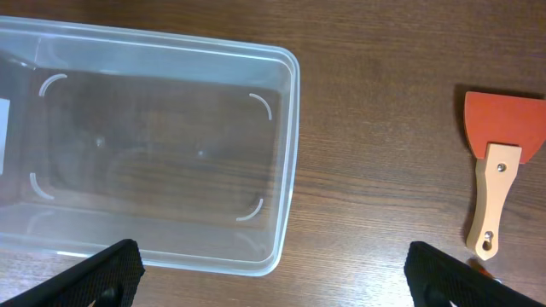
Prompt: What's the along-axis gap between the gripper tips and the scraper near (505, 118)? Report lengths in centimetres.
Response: 21.7

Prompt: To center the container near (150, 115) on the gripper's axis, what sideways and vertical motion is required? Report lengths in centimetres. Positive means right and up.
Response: -14.4, -2.5

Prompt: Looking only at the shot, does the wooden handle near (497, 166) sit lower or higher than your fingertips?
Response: higher

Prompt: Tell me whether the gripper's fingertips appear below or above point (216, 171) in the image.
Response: below

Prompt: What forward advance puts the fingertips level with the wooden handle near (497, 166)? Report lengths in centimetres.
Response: 19.6

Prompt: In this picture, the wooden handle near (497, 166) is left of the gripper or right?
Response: right

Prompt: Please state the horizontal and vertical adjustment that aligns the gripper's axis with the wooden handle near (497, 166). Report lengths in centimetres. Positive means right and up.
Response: 24.7, -6.7

